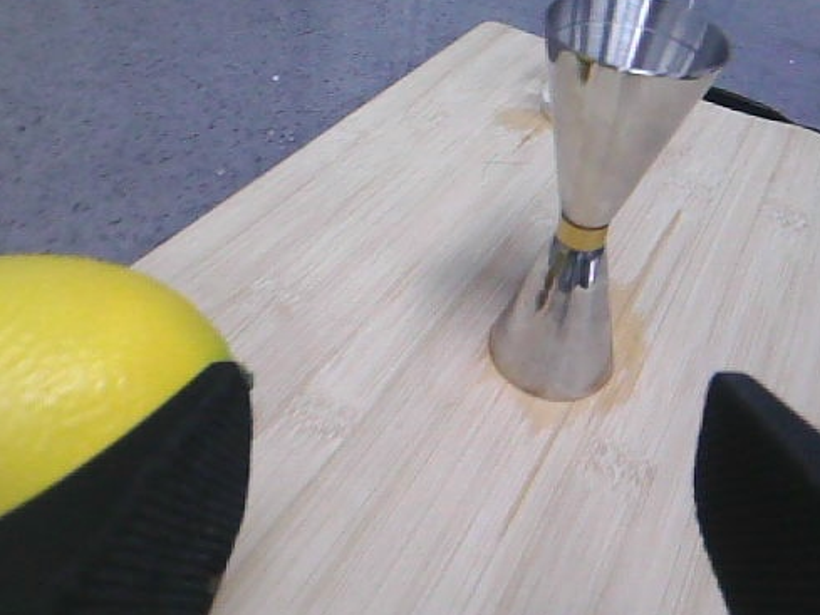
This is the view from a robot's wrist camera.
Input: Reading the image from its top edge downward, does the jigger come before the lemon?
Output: yes
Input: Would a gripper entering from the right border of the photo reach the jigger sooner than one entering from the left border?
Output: yes
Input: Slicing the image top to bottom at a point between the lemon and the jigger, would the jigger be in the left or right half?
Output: right
